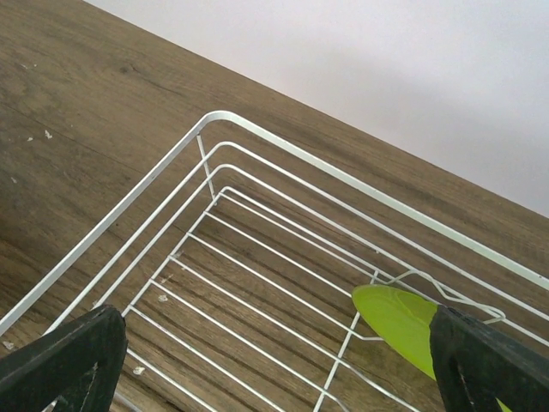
### How far ahead, along the approach direction, is the lime green plate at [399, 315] from the gripper fingers (cm)?
12.3 centimetres

### Do I correct left or right to get aligned with the lime green plate?
Right

